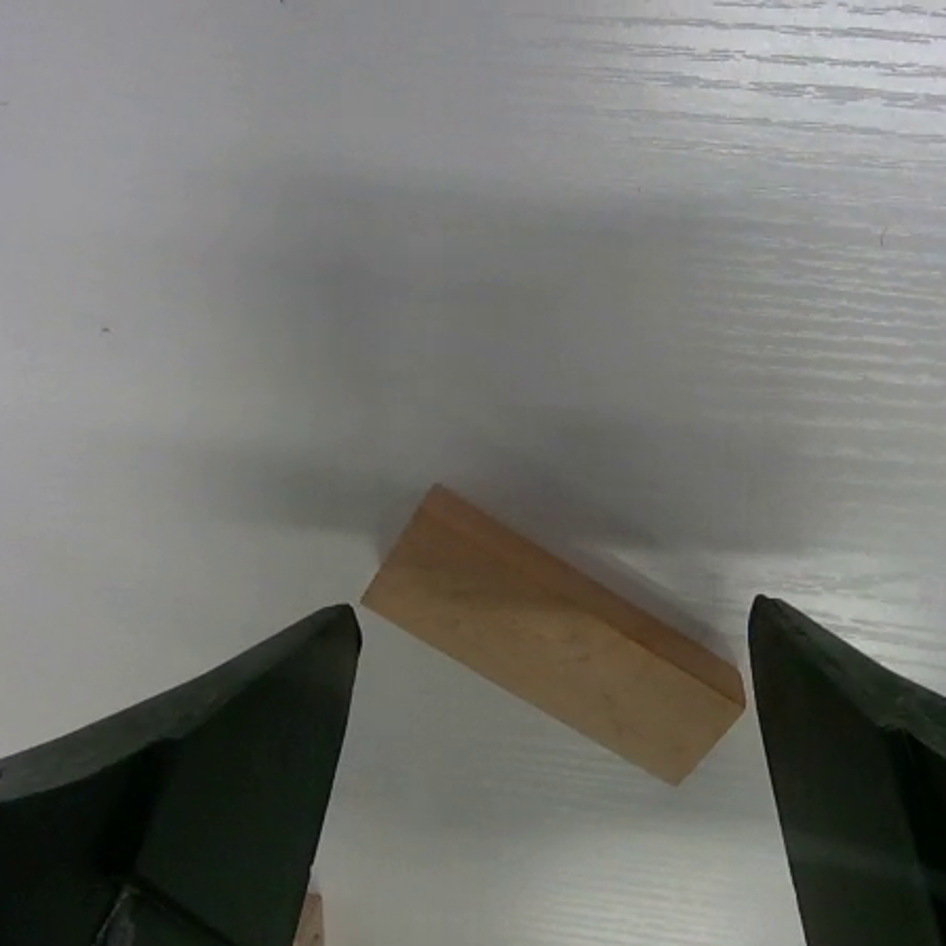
The slanted block is how far from the camera? Roughly is fine. -> 0.16 m
